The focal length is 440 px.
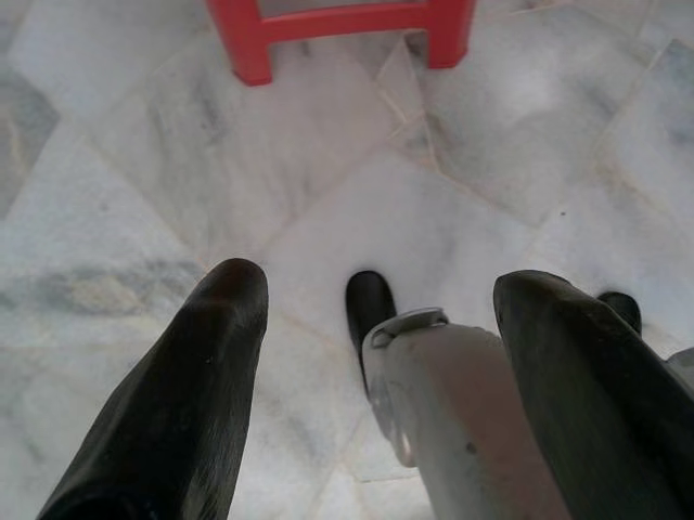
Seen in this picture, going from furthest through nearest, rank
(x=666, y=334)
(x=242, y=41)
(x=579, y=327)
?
(x=666, y=334)
(x=242, y=41)
(x=579, y=327)

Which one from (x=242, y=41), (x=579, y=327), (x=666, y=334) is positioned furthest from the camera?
(x=666, y=334)

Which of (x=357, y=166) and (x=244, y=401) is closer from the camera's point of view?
(x=244, y=401)

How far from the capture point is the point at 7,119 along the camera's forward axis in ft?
2.169

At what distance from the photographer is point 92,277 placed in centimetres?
65.4

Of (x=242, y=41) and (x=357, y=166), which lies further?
(x=357, y=166)

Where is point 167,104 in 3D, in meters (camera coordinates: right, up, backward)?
(-0.272, 0.234, -0.649)

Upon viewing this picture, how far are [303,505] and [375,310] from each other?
0.306 m

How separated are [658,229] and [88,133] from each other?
848 millimetres

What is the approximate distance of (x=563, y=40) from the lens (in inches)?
24.95

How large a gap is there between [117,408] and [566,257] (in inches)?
26.27

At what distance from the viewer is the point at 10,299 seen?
660 mm

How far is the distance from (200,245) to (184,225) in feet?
0.121

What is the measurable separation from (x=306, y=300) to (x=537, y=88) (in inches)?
17.89

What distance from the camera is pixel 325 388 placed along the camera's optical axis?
0.633m

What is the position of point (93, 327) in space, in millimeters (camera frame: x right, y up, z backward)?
(-384, -98, -654)

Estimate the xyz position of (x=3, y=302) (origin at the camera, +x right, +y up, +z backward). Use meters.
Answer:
(-0.524, -0.061, -0.660)

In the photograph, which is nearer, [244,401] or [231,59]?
[244,401]

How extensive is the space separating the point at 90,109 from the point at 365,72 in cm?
41.6

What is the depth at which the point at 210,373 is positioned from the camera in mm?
63

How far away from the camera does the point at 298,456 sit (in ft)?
2.082

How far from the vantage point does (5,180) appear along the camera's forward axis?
2.168 ft

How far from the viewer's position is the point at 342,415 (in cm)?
63.2
